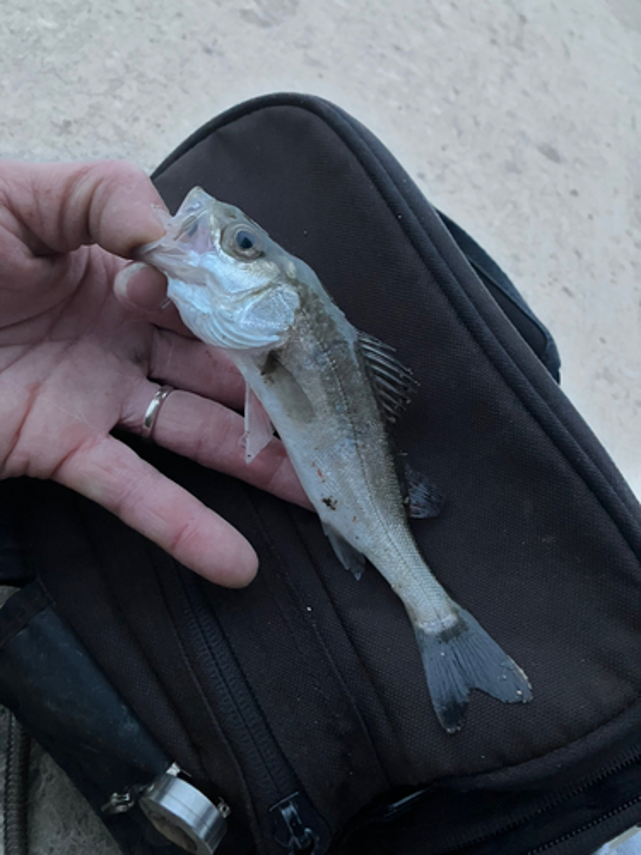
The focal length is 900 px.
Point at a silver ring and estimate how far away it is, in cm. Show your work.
Location: (154, 411)
Edge pixels: (142, 435), (166, 387)
Apparent span = √((166 − 142)² + (435 − 387)²) = 54 px
Actual span ≈ 1.9 cm
Distance from the camera = focal length × actual span / apparent span = 900 × 1.9 / 54 = 31.7 cm
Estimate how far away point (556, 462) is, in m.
0.289
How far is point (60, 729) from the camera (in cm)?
29.3
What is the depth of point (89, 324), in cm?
32.3
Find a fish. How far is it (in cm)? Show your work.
Location: (327, 424)
Edge pixels: (188, 194), (506, 701)
Apparent span = √((506 − 188)² + (701 − 194)²) = 598 px
Actual span ≈ 20.0 cm
Distance from the camera = focal length × actual span / apparent span = 900 × 20.0 / 598 = 30.1 cm
